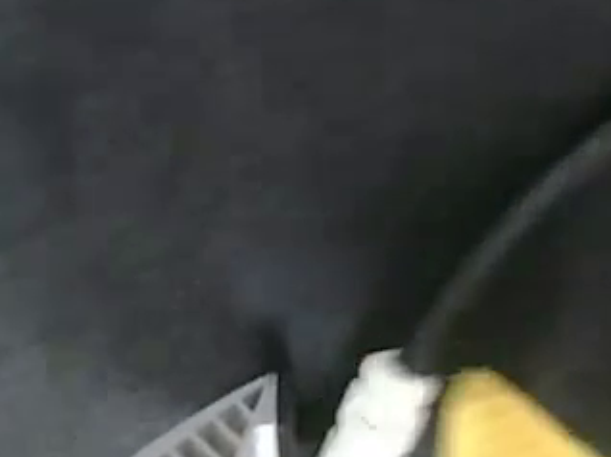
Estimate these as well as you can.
Is the surface at 262,333 in excess of 50 millimeters from the lens?
Yes.

is the camera less than 50 millimeters away from the surface at 269,264
No.

Camera distance of the surface at 229,398 (millimeters)?
115 millimeters.

How far is the surface at 24,181 from where the picture was taken (millimeters)?
110 millimeters.

